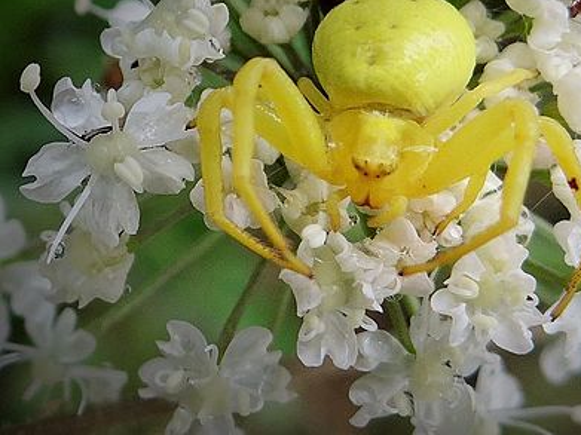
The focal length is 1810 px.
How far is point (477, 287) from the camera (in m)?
0.07
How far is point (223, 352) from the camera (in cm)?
7.6
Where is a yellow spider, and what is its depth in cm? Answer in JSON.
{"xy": [387, 126], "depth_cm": 7.1}
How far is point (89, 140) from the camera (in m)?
0.07
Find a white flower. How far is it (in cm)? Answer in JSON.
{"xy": [107, 159], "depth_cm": 7.3}
